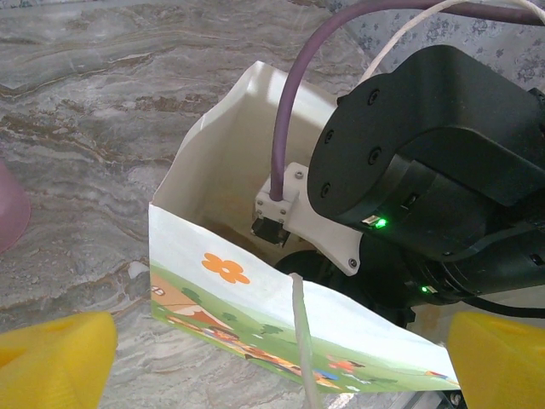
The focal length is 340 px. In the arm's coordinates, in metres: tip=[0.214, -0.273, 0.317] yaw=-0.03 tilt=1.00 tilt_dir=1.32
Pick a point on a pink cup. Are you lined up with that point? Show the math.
Pink cup: pixel (14, 200)
Going straight down, the gripper lands at: (187, 376)
Gap right in the image ≈ -0.190 m
Gap up in the image ≈ 0.146 m
Image right, in the arm's axes = (cos(yaw), sin(yaw)) = (cos(-0.03), sin(-0.03)) = (1.000, -0.030)
Image up, in the arm's axes = (-sin(yaw), cos(yaw)) = (0.030, 1.000)
Move = gap right × image right + gap up × image up = -0.190 × (1.000, -0.030) + 0.146 × (0.030, 1.000) = (-0.186, 0.152) m
Target = tip + move = (0.214, -0.273) + (-0.186, 0.152) = (0.028, -0.121) m
Distance to move = √((-0.186)² + 0.152²) = 0.240 m
Lined up (within 0.02 m)? 0.240 ≥ 0.02, so no
